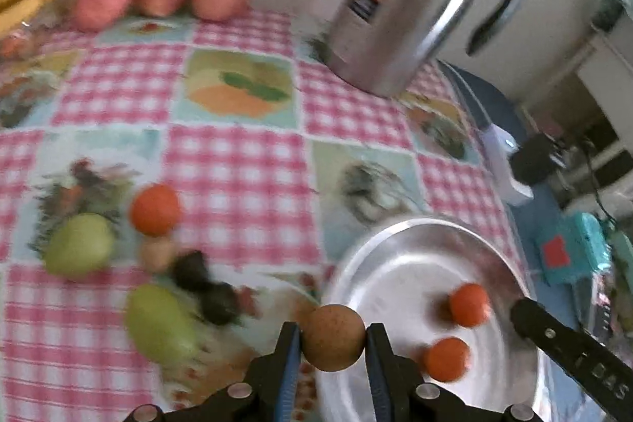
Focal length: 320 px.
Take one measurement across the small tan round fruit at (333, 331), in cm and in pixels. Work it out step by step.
True size ~ 2.6 cm
Edges: (333, 304), (333, 371)
Size in the image = 371 - 304 = 67 px
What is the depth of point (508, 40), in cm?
41.8
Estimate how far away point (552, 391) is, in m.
0.28
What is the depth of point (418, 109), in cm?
36.2
